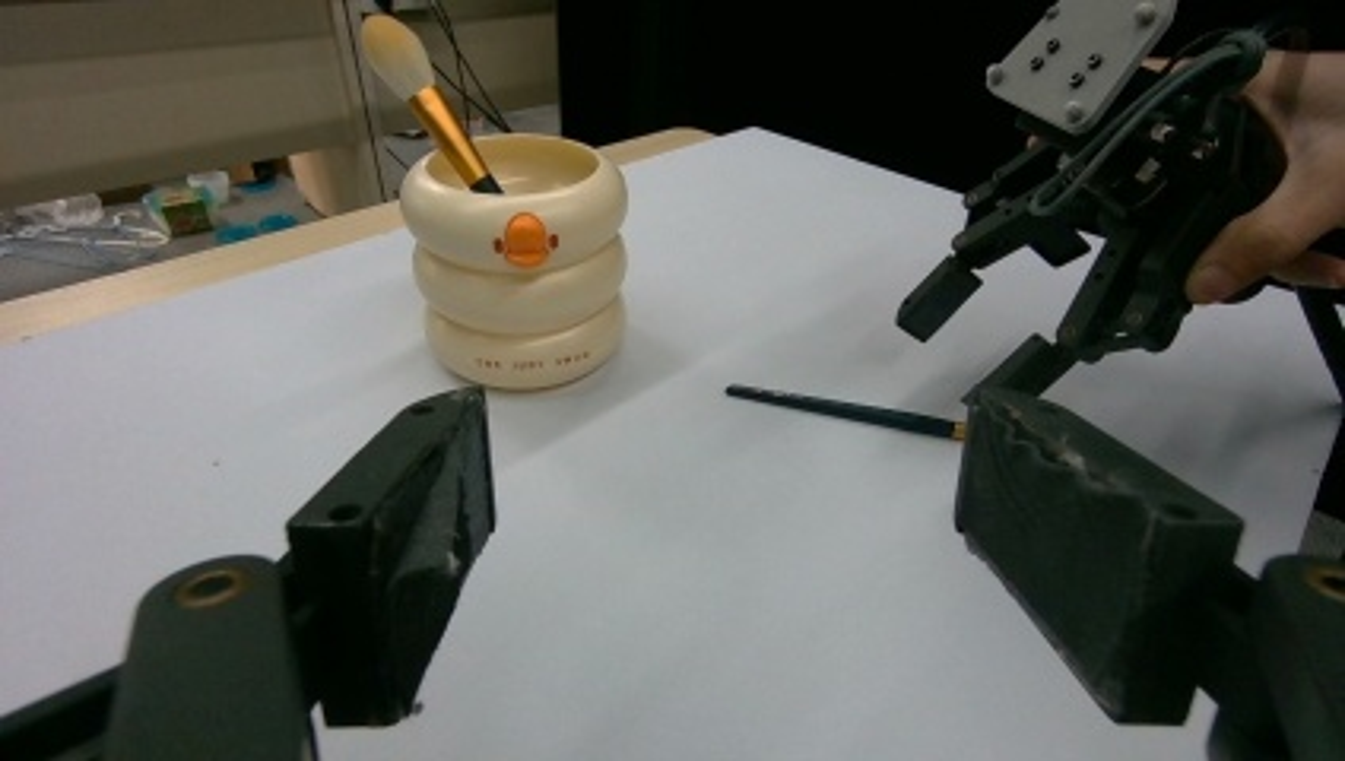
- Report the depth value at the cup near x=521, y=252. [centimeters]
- Approximately 28.3 cm
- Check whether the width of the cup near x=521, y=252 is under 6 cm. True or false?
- False
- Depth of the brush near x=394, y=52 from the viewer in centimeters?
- Approximately 30.5 cm
